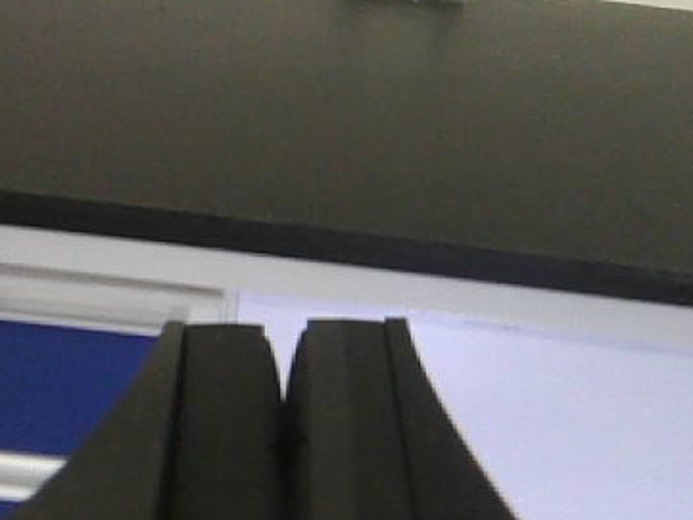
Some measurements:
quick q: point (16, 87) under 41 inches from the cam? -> Yes
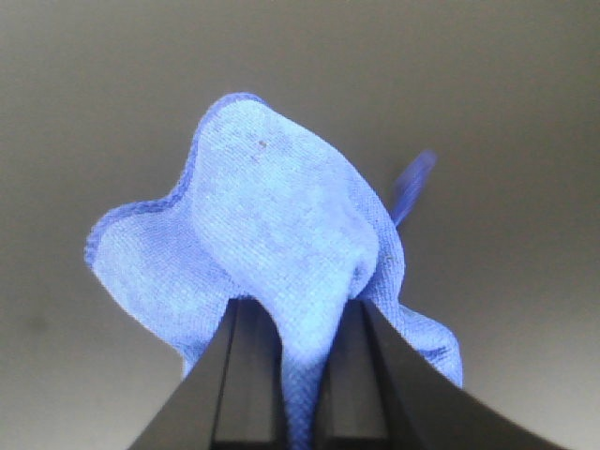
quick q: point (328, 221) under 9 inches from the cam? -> Yes
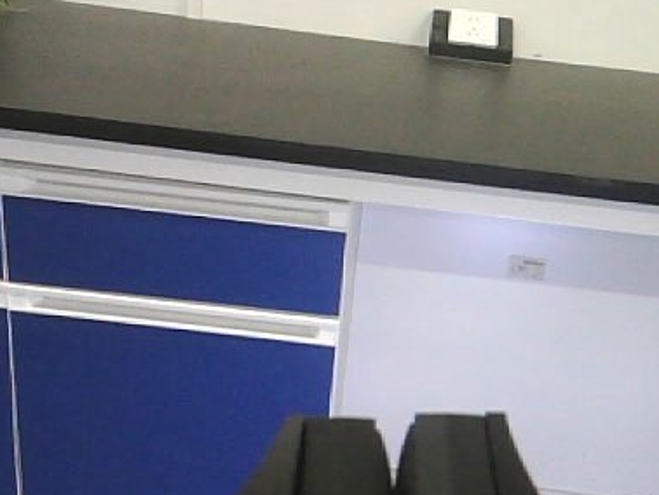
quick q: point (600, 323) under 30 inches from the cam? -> No
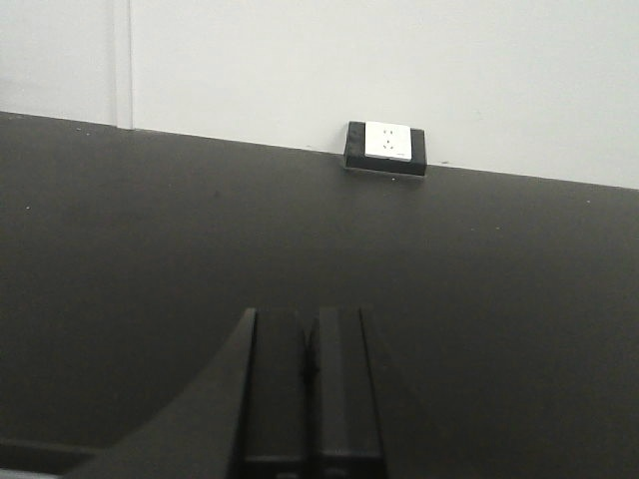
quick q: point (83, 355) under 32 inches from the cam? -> Yes
